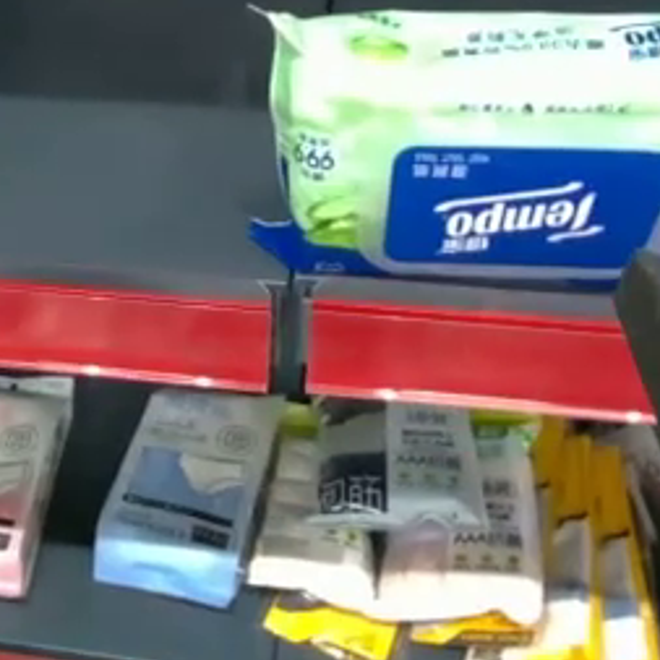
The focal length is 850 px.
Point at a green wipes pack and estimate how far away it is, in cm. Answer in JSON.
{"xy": [517, 144], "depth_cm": 29.6}
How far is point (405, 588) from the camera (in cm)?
71.3
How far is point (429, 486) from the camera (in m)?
0.694
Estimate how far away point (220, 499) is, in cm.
74.2
